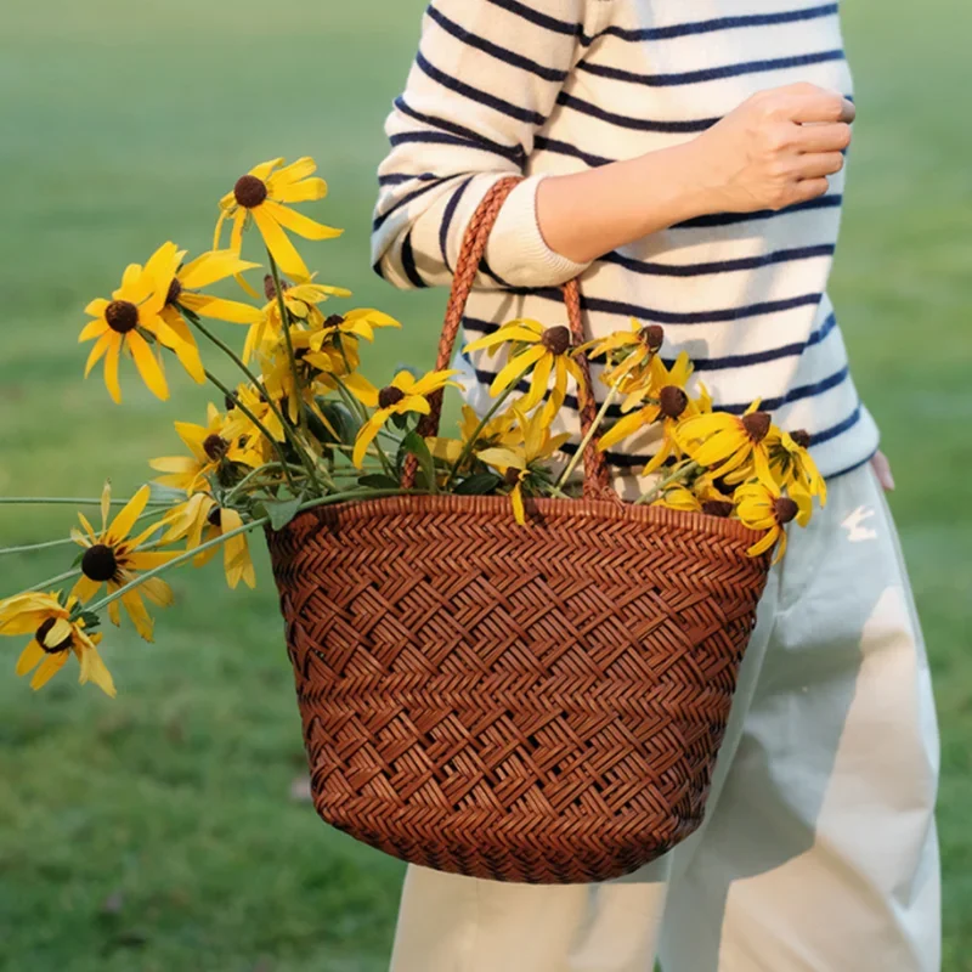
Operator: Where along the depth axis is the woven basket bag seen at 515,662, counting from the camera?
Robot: 1.76m.
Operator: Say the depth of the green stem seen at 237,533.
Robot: 1.77m.
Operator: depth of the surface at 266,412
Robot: 1.83m.
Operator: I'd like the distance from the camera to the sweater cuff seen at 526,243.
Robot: 1.87m.
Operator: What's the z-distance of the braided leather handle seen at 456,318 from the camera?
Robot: 1.82m.
